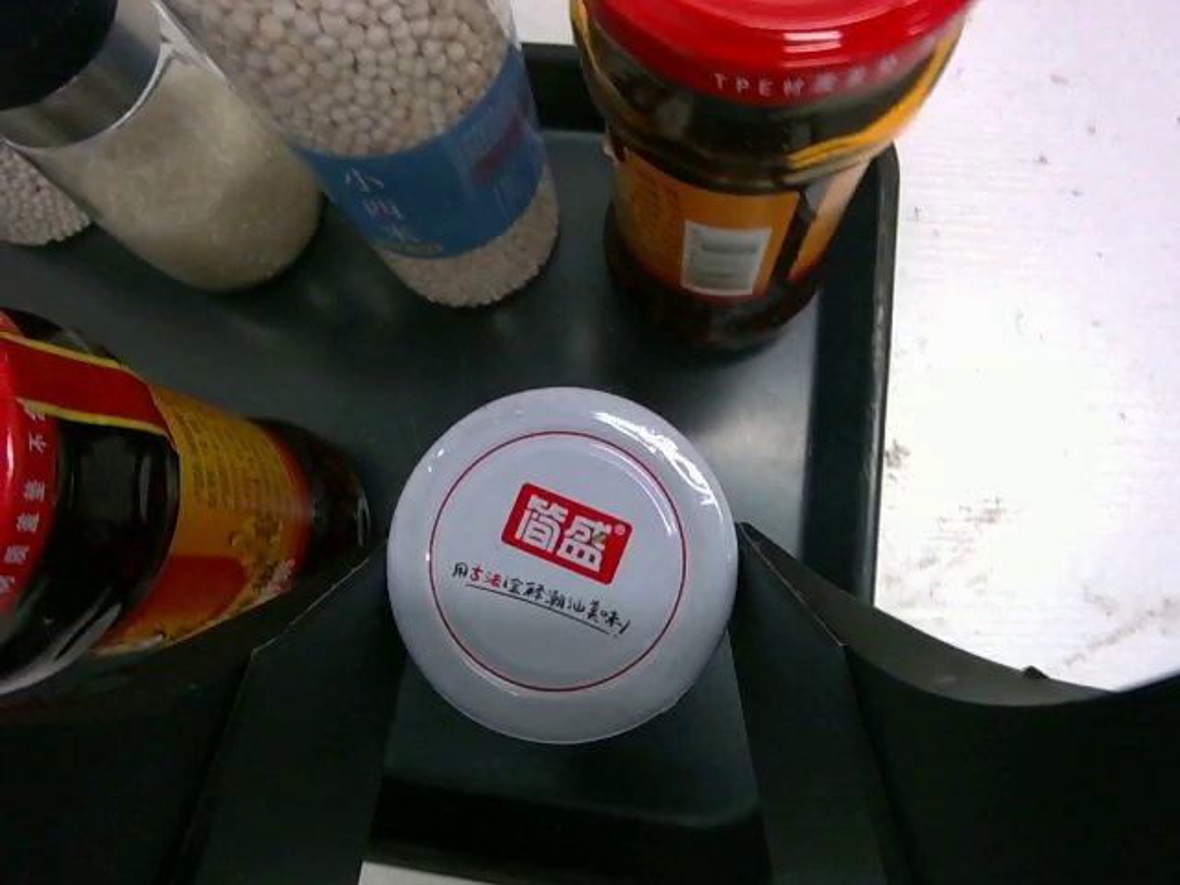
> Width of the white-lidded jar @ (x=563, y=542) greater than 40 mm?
Yep
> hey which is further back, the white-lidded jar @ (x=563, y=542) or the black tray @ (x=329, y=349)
The black tray
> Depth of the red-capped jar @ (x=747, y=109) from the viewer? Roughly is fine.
0.11 m
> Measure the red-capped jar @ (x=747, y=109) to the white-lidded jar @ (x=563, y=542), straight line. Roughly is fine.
0.07 m
